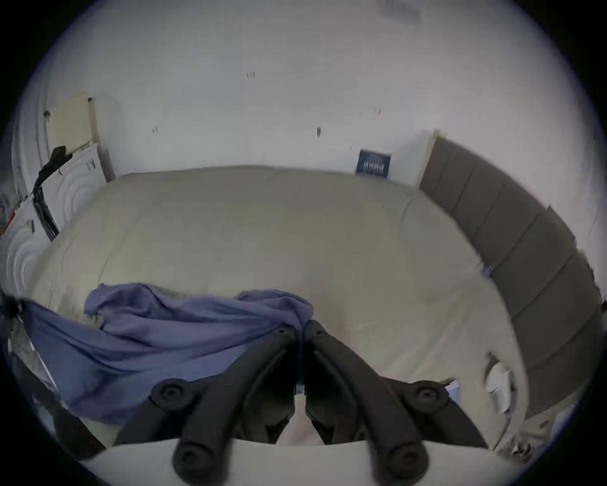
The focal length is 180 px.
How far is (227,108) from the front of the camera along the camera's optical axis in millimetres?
675

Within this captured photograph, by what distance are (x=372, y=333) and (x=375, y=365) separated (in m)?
0.06

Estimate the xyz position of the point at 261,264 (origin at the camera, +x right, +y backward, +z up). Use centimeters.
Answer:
(-9.4, -39.3, -4.7)

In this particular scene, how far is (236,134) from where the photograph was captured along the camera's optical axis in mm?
772

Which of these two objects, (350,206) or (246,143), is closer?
(350,206)

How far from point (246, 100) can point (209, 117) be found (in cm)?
21.8

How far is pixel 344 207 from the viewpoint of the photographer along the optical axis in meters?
0.61

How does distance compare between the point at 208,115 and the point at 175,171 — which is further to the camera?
the point at 175,171

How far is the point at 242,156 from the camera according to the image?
2.788 feet

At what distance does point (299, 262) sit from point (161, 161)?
1140mm

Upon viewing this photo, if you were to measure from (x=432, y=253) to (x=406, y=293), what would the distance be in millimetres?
196

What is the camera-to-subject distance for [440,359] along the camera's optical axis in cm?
24.0

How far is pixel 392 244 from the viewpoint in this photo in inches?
18.86

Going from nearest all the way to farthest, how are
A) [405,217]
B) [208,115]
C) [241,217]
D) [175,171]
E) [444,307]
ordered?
[444,307] < [241,217] < [405,217] < [208,115] < [175,171]

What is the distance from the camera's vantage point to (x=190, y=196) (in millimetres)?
596

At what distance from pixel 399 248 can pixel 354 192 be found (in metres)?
0.34

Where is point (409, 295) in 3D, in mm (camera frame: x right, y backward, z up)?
(241, -352, -119)

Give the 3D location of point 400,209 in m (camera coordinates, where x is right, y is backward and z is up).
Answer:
(0.390, -0.647, 0.137)

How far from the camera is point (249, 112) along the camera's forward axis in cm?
69.8

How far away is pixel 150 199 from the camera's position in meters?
0.57

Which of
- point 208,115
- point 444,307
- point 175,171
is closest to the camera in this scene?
point 444,307

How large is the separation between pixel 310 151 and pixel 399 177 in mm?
513

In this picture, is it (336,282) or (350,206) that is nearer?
(336,282)
